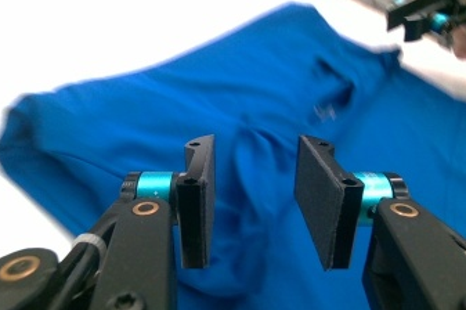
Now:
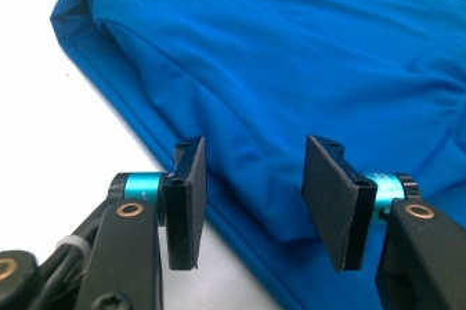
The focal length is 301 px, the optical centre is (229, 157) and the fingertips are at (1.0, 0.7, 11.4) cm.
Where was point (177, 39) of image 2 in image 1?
[122, 155]
